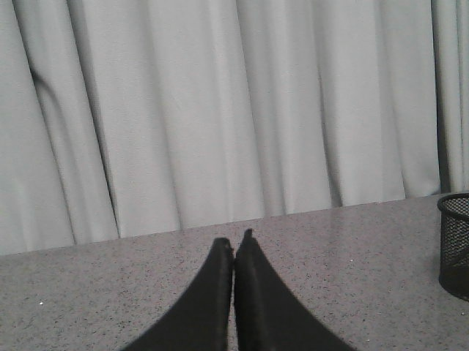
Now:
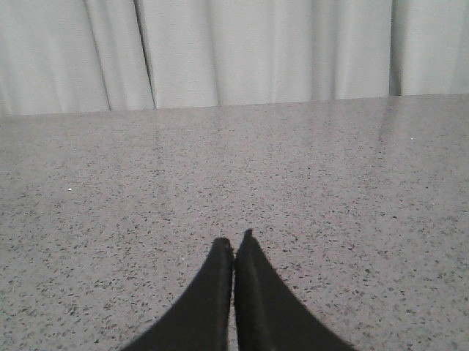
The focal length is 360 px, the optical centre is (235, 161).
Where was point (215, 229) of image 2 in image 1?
out of view
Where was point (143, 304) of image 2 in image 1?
out of view
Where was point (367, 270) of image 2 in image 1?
out of view
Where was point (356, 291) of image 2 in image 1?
out of view
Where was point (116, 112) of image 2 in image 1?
[81, 248]
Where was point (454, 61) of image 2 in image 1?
[381, 175]
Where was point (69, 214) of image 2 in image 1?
out of view
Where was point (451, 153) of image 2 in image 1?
[385, 274]
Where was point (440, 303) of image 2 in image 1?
out of view
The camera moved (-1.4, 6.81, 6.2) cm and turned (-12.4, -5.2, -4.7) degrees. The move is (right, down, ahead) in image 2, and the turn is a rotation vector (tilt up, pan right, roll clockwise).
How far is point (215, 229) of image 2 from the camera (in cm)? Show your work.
Same point in image 1: out of view, so can't triangulate
Depth by eye ≈ 27.7 cm
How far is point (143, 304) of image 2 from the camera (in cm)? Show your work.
Same point in image 1: out of view, so can't triangulate
Depth by eye ≈ 21.1 cm
